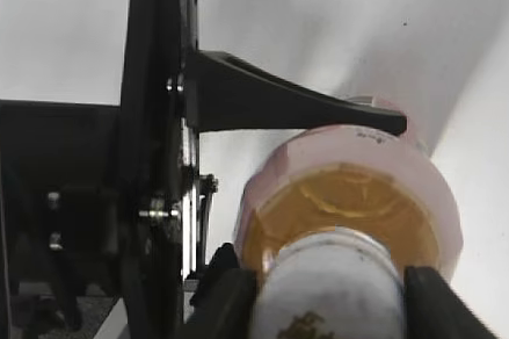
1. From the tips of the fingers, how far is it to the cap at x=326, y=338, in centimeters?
1.9 centimeters
